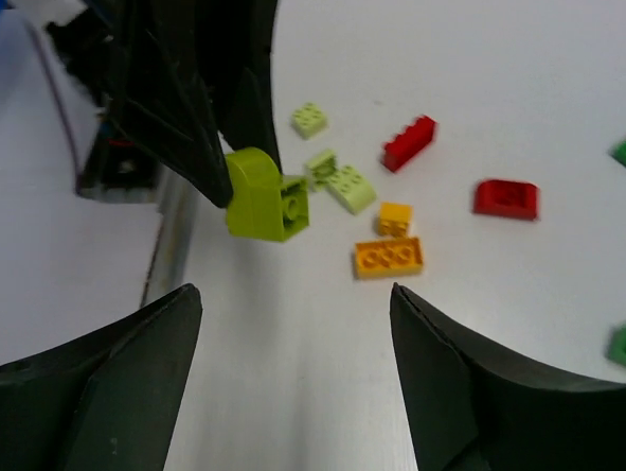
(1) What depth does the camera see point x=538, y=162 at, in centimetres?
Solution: 45.1 centimetres
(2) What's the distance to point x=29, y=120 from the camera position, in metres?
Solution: 0.578 metres
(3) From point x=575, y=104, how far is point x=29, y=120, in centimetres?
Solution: 70.7 centimetres
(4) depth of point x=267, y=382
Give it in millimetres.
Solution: 385 millimetres
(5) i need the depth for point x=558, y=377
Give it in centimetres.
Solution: 7.1 centimetres
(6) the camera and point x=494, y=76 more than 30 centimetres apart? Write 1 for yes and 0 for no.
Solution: 1
